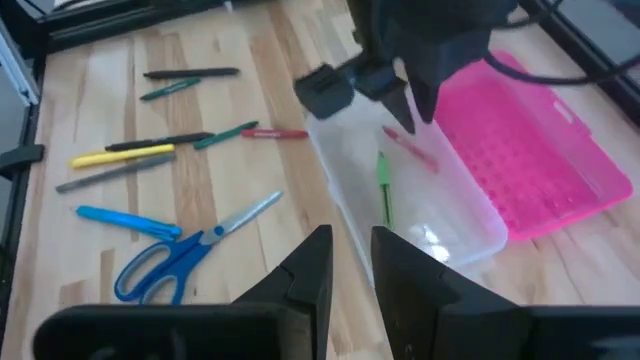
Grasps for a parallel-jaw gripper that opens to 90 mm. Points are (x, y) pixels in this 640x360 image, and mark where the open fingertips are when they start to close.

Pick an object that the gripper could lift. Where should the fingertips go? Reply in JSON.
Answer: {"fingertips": [[368, 186], [400, 185]]}

